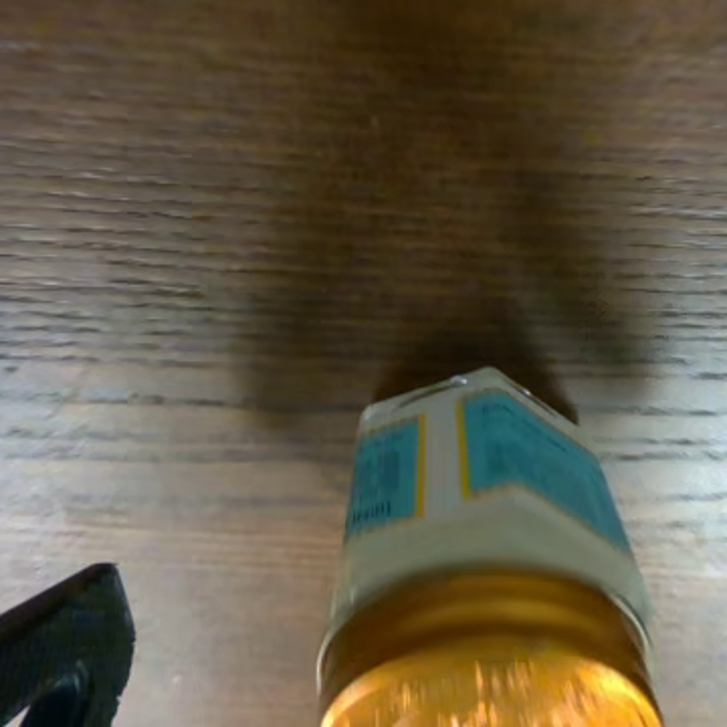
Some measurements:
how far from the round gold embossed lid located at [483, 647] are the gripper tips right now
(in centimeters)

approximately 3.2 centimeters

